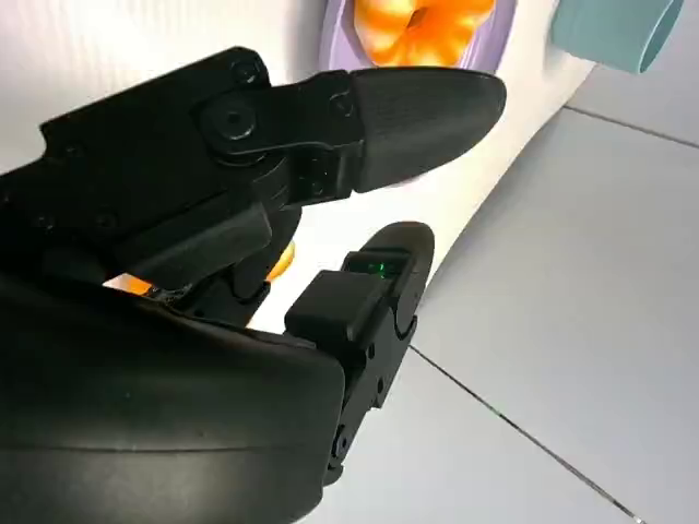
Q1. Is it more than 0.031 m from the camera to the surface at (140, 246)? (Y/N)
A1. Y

